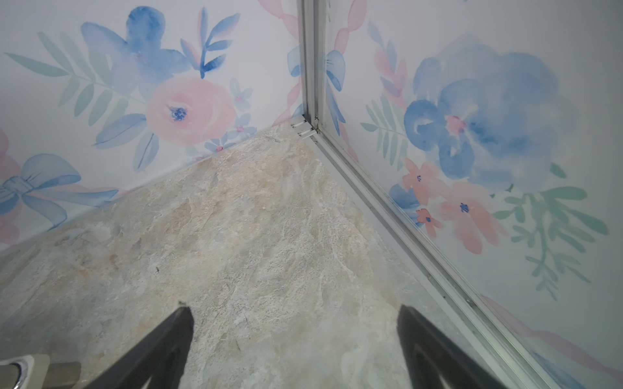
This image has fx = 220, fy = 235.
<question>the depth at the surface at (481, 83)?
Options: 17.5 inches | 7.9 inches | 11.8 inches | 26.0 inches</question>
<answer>7.9 inches</answer>
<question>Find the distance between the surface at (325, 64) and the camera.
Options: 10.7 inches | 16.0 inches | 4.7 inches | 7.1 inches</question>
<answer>16.0 inches</answer>
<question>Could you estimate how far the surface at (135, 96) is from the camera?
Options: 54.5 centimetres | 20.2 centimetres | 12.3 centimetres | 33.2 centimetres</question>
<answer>33.2 centimetres</answer>
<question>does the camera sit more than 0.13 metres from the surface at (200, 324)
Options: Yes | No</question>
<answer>Yes</answer>
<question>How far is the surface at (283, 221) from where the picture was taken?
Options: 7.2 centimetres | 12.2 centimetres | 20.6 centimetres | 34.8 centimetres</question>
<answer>34.8 centimetres</answer>
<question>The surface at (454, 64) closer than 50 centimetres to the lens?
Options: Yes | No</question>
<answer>Yes</answer>
